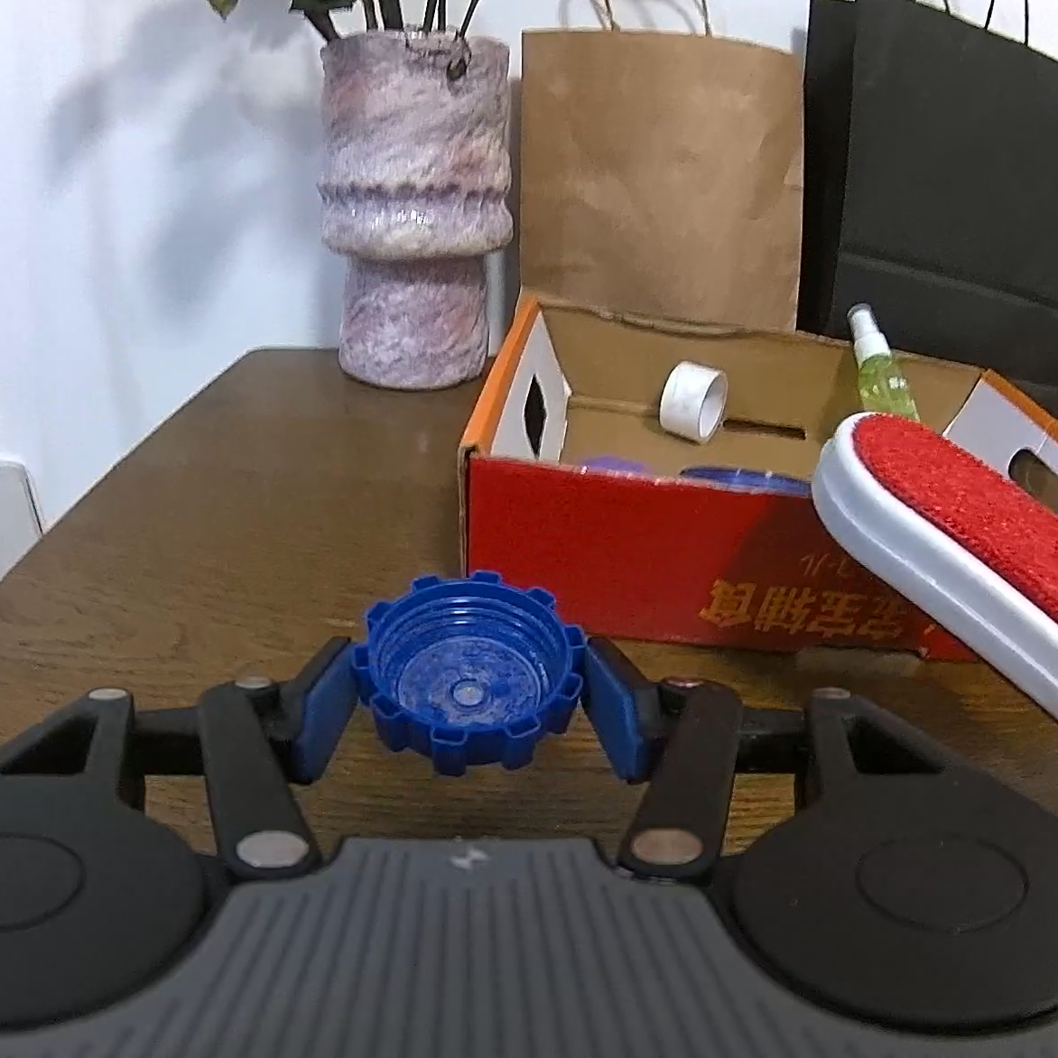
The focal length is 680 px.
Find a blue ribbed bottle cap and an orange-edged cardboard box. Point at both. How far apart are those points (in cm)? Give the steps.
Blue ribbed bottle cap: at (468, 668), depth ~ 14.9 cm
Orange-edged cardboard box: at (658, 554), depth ~ 21.9 cm
Gap in the image plane ~ 6.6 cm
Depth gap = 21.9 - 14.9 = 7.0 cm
Total distance = sqrt(gap in the image plane**2 + depth gap**2) = sqrt(6.6**2 + 7.0**2) = 9.6 cm
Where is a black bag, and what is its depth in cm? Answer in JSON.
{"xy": [954, 204], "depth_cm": 34.8}
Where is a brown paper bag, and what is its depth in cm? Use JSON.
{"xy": [658, 143], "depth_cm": 40.8}
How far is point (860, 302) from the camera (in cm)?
38.7
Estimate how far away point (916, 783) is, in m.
0.062
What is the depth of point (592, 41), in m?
0.394
